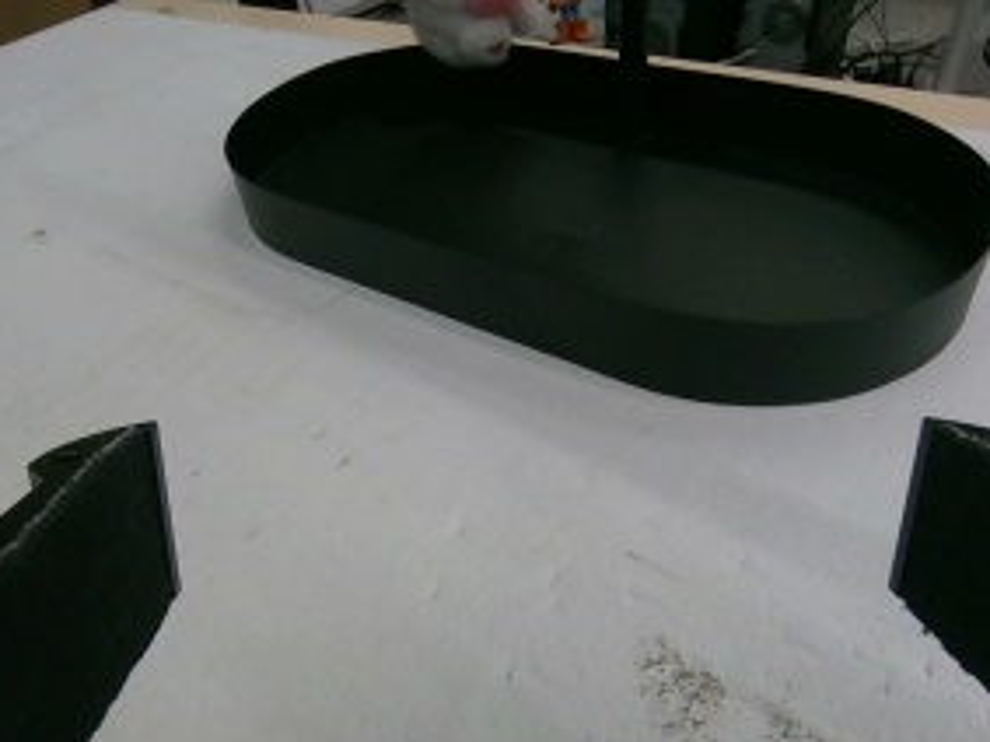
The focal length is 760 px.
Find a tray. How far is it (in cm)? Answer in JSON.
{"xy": [704, 232], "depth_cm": 28.2}
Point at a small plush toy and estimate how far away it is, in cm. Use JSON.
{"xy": [470, 43], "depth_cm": 33.3}
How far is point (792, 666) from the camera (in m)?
0.160
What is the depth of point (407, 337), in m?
0.258
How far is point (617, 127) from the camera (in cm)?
33.7
